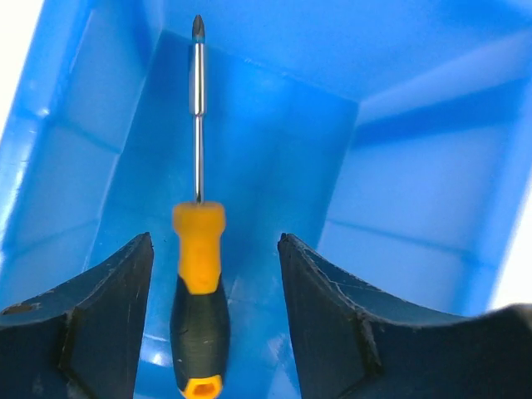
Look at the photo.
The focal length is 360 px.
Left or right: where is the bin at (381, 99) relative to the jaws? Right.
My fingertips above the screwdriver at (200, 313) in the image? Yes.
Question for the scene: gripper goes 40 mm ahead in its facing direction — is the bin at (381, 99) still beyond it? Yes.
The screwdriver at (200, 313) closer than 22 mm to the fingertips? No.
